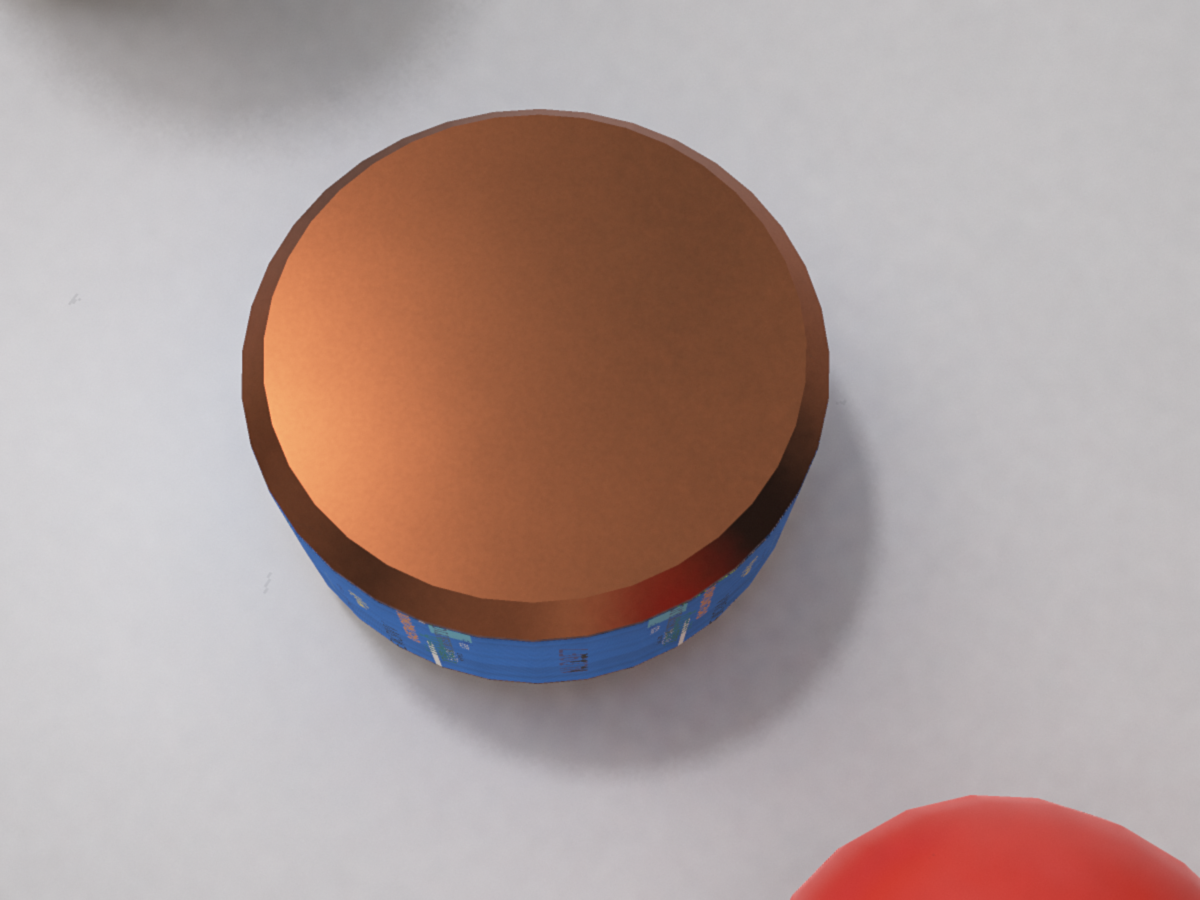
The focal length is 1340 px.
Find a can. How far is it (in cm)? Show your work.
Location: (536, 391)
Edges: (265, 274), (792, 506)
Size in pixels = sqrt((792 - 265)**2 + (506 - 274)**2) = 576 px
True size ~ 8.3 cm
Depth = focal length * true size / size in pixels = 1340 * 8.3 / 576 = 19.3 cm
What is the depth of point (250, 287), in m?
0.233
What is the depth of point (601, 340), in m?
0.191
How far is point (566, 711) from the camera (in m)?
0.206
